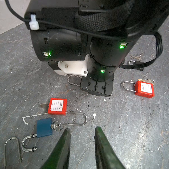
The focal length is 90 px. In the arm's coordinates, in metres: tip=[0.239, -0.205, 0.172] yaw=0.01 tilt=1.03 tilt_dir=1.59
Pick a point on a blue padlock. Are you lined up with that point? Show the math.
Blue padlock: at (44, 127)
Where the gripper would land if it went straight down: (82, 140)
Gap right in the picture ~ -0.094 m
Gap up in the picture ~ 0.026 m
Picture right, in the arm's axes = (cos(yaw), sin(yaw)) = (cos(0.01), sin(0.01)) = (1.000, 0.010)
Picture up, in the arm's axes = (-sin(yaw), cos(yaw)) = (-0.010, 1.000)
Move = gap right * picture right + gap up * picture up = -0.094 * (1.000, 0.010) + 0.026 * (-0.010, 1.000) = (-0.094, 0.025) m
Target = tip + move = (0.239, -0.205) + (-0.094, 0.025) = (0.145, -0.180) m
Length of the move = sqrt((-0.094)**2 + 0.025**2) = 0.097 m
Lined up (within 0.02 m)? 0.097 >= 0.02, so no
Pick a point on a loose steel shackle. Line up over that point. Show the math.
Loose steel shackle: at (4, 150)
Where the gripper would land if it went straight down: (82, 140)
Gap right in the picture ~ -0.180 m
Gap up in the picture ~ -0.015 m
Picture right, in the arm's axes = (cos(yaw), sin(yaw)) = (cos(0.01), sin(0.01)) = (1.000, 0.010)
Picture up, in the arm's axes = (-sin(yaw), cos(yaw)) = (-0.010, 1.000)
Move = gap right * picture right + gap up * picture up = -0.180 * (1.000, 0.010) + (-0.015) * (-0.010, 1.000) = (-0.180, -0.017) m
Target = tip + move = (0.239, -0.205) + (-0.180, -0.017) = (0.059, -0.222) m
Length of the move = sqrt((-0.180)**2 + (-0.017)**2) = 0.181 m
Already lined up (within 0.02 m)? 0.181 >= 0.02, so no
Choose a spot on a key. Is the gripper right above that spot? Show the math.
Key: at (43, 104)
Where the gripper would land if it went straight down: (82, 140)
Gap right in the picture ~ -0.109 m
Gap up in the picture ~ 0.082 m
Picture right, in the arm's axes = (cos(yaw), sin(yaw)) = (cos(0.01), sin(0.01)) = (1.000, 0.010)
Picture up, in the arm's axes = (-sin(yaw), cos(yaw)) = (-0.010, 1.000)
Move = gap right * picture right + gap up * picture up = -0.109 * (1.000, 0.010) + 0.082 * (-0.010, 1.000) = (-0.110, 0.081) m
Target = tip + move = (0.239, -0.205) + (-0.110, 0.081) = (0.129, -0.124) m
Length of the move = sqrt((-0.110)**2 + 0.081**2) = 0.137 m
Lined up (within 0.02 m)? 0.137 >= 0.02, so no
